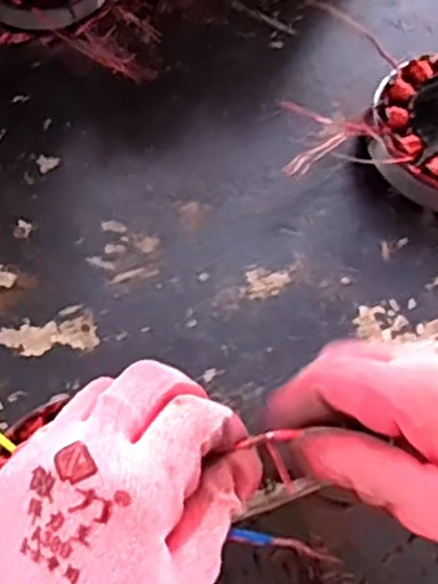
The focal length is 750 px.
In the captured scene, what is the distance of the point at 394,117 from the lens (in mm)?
396

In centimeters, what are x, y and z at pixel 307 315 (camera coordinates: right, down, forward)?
(4.2, 1.0, 38.2)

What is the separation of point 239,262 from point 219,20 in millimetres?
157

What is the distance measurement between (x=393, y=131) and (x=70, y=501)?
0.824ft

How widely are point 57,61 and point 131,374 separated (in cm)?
21.2

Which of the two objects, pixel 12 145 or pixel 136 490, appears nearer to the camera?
pixel 136 490

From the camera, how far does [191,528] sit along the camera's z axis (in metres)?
0.276

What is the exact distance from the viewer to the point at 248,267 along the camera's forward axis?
387mm

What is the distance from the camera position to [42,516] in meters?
0.251

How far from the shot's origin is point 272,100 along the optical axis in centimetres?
43.3

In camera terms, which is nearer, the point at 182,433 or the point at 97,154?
the point at 182,433

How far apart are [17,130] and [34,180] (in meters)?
0.032

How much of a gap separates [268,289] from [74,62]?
16.7cm

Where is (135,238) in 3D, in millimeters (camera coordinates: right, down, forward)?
(-43, -28, 383)

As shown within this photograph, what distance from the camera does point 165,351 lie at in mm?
358

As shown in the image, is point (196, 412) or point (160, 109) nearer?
point (196, 412)

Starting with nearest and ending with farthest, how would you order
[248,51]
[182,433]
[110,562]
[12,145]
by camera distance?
[110,562] < [182,433] < [12,145] < [248,51]

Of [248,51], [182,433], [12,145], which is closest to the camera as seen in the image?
[182,433]

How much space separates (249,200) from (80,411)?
0.172m

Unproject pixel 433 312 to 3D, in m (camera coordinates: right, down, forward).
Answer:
(0.102, 0.008, 0.393)

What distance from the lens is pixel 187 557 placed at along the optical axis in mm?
270

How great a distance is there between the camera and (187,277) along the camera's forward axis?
1.247 ft

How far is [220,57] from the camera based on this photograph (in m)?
0.434
